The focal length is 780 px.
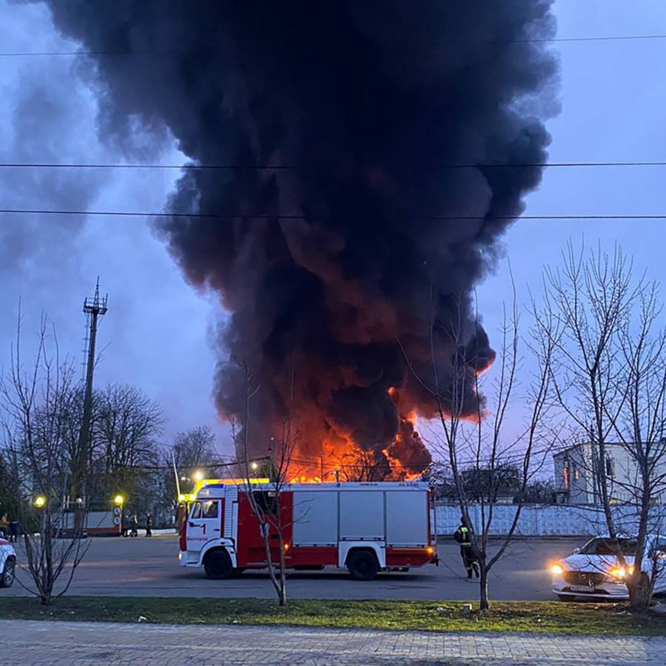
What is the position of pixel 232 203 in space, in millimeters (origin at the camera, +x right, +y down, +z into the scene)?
(-5129, -6585, 39531)

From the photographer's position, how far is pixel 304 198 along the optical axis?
38312 millimetres

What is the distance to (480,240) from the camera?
36281 millimetres

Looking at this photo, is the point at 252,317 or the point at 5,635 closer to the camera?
the point at 5,635

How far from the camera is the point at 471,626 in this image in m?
10.1

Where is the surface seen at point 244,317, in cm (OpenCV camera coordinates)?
(-450, -80, 3953)

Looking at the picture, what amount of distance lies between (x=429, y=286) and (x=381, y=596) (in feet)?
68.1

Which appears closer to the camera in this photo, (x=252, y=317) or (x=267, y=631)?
(x=267, y=631)

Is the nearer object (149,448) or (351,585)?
(351,585)

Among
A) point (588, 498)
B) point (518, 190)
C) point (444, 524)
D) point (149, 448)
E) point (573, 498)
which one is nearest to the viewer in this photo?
point (588, 498)

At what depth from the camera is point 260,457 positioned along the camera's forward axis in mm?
30359

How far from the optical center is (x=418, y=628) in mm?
9945

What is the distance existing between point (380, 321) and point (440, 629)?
28209mm

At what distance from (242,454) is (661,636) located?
9.99 meters

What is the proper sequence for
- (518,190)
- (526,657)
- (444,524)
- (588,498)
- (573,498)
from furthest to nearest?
(444,524) > (518,190) > (573,498) > (588,498) > (526,657)

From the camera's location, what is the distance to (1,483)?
49.7 ft

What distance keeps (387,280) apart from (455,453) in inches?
1059

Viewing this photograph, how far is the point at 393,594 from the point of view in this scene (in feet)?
52.5

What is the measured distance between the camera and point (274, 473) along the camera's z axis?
1595cm

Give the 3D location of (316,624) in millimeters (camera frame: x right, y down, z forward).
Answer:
(-220, 3823, 10211)

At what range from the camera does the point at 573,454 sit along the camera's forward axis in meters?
12.0

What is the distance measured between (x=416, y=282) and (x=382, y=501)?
17.7m

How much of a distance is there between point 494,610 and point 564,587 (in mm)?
3383
